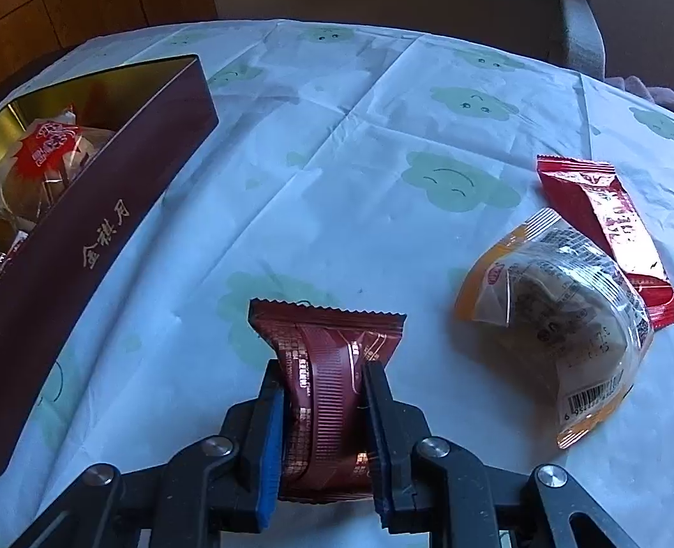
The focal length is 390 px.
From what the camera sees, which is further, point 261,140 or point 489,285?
point 261,140

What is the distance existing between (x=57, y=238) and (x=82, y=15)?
143.1 centimetres

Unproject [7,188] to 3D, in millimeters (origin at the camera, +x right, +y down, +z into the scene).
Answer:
(-206, -53, 177)

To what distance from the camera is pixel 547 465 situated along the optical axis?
0.228 feet

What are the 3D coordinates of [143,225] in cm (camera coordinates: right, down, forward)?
(-10.9, -2.7, 20.2)

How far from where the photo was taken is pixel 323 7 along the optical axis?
49.46 inches

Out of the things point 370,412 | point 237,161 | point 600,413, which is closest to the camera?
point 370,412

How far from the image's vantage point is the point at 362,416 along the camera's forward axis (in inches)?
4.16

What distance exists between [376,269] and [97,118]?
0.296 metres

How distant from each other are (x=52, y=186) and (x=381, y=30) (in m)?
0.350

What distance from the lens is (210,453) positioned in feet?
0.245

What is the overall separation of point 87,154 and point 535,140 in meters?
0.286

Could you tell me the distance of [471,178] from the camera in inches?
8.38

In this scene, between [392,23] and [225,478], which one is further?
[392,23]

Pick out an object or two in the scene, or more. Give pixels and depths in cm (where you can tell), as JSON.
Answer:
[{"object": "red stick pack", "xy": [613, 232], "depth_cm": 16.4}, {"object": "dark red snack pack", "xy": [326, 385], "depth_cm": 10.6}, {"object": "clear-and-orange bun bag", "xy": [562, 308]}]

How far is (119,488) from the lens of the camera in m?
0.062

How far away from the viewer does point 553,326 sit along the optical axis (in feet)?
0.436

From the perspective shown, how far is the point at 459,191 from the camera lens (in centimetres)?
20.7
